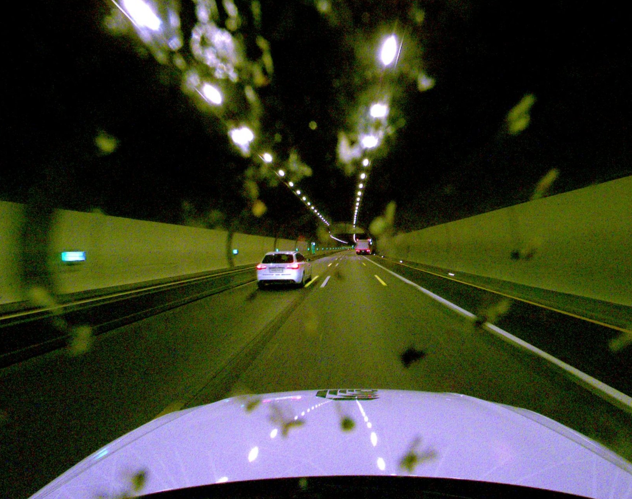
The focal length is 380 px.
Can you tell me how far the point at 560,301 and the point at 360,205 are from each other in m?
43.0

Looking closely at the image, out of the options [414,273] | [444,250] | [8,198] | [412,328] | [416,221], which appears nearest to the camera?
[412,328]

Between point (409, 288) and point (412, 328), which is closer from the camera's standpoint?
point (412, 328)

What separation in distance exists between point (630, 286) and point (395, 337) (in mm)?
6240

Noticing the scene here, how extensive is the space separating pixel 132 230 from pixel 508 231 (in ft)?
55.3

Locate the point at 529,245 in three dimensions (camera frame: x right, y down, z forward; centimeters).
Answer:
(788, -14, 1335)

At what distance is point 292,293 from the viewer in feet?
42.9

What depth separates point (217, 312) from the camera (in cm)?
936

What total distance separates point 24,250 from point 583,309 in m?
15.7

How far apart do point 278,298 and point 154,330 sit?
465 cm

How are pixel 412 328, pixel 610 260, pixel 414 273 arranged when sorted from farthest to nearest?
pixel 414 273 → pixel 610 260 → pixel 412 328

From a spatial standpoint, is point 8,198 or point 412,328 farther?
point 8,198

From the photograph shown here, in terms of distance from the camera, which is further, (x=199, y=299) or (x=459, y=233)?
(x=459, y=233)

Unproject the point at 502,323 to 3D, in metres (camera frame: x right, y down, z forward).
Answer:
(3.70, 1.44, 7.21)

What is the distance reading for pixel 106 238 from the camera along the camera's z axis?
651 inches

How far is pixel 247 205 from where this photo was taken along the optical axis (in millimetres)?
32632

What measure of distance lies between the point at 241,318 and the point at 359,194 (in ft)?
115

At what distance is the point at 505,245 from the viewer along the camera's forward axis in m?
15.5

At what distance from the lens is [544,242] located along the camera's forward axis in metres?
12.3

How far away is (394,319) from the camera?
7.90 meters

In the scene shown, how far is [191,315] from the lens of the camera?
354 inches

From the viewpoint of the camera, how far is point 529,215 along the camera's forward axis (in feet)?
43.3

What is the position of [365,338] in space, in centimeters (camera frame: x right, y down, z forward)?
(85, 147, 629)
